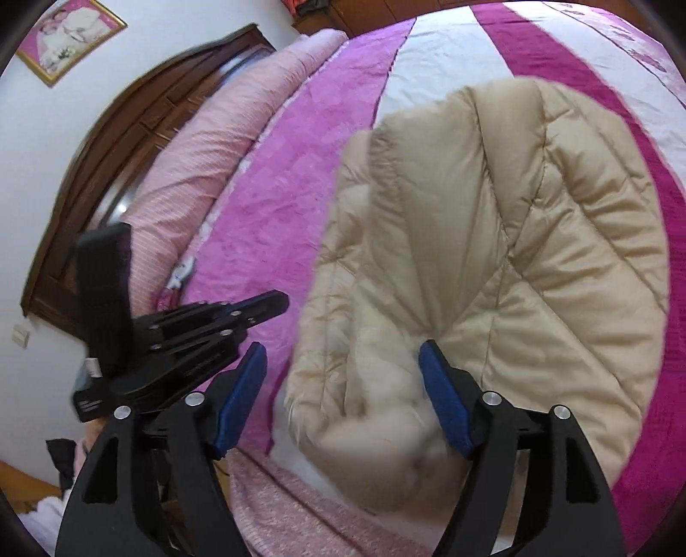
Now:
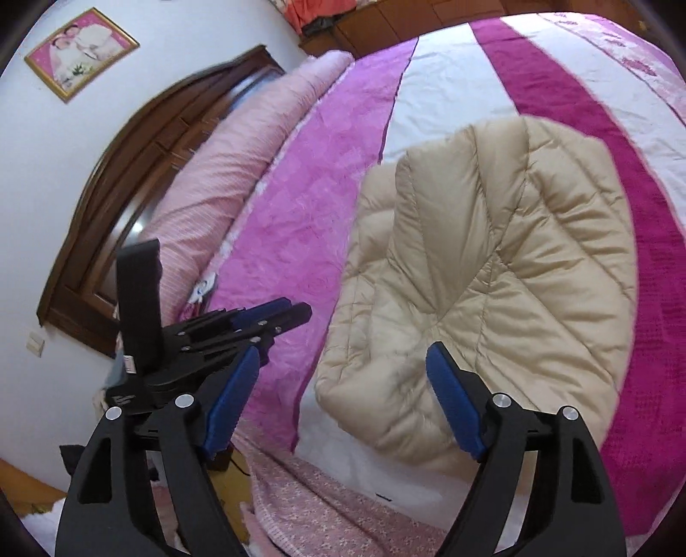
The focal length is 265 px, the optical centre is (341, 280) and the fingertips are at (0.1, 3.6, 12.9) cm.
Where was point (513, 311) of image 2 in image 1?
[528, 335]
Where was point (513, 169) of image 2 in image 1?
[529, 145]
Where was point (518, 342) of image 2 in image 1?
[532, 374]
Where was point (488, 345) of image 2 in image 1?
[495, 377]
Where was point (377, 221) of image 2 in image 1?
[360, 194]
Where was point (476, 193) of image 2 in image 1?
[481, 177]
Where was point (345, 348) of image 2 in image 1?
[323, 355]
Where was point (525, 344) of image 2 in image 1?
[541, 378]
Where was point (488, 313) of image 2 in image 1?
[495, 337]
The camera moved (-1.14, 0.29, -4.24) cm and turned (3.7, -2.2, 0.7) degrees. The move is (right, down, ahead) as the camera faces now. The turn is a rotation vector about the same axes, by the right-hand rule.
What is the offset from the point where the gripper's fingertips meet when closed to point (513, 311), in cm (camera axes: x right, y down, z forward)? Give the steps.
Same point in image 1: (528, 335)
Lens distortion: too large to triangulate
Depth ~ 13.1 cm
Right of the camera ~ 10.1 cm
Down from the camera ~ 1.8 cm
Offset = (right, down, depth) - fingertips = (10.1, 1.8, 13.1) - (0.1, 3.6, 12.9) = (10.0, -1.8, 0.2) cm
Would closing now pinch that exact spot? no
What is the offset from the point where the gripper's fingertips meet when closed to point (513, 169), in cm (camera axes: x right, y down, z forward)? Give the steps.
Same point in image 1: (529, 145)
Lens distortion: too large to triangulate
Depth ~ 14.0 cm
Right of the camera ~ 11.6 cm
Down from the camera ~ -7.5 cm
Offset = (right, down, depth) - fingertips = (11.6, -7.5, 14.0) - (0.1, 3.6, 12.9) = (11.5, -11.1, 1.1) cm
Would closing now pinch that exact spot? no
